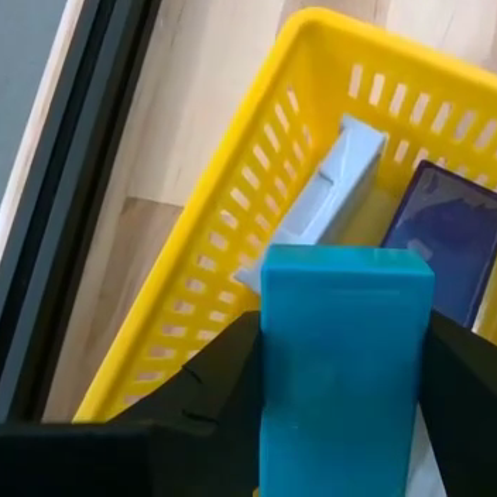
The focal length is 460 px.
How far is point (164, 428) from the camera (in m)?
0.053
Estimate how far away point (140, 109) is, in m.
0.182
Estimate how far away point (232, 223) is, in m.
0.131
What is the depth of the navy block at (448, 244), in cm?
13.6
